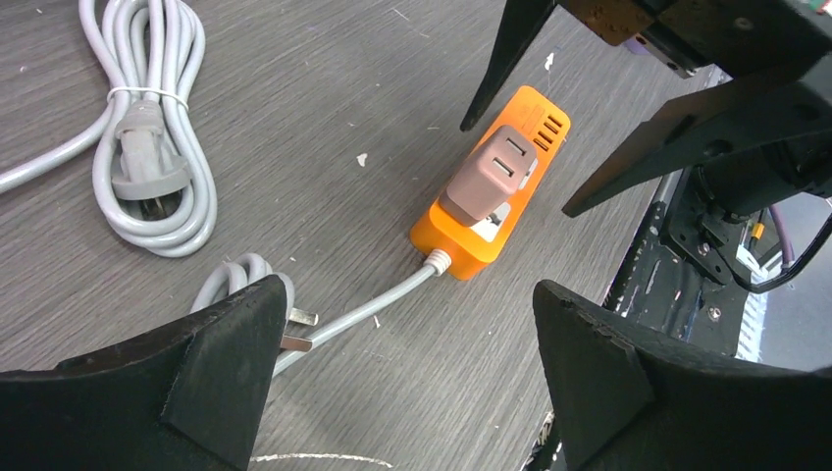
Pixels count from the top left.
Which side of the plug at x=151, y=176, left or right from the camera's view, can a gripper come in from sideways with no risk of bumping the orange power strip at x=472, y=244? -> left
In the image, which direction should the plug at x=151, y=176 be nudged to increase its distance from the orange power strip at x=472, y=244, right or left? -> left
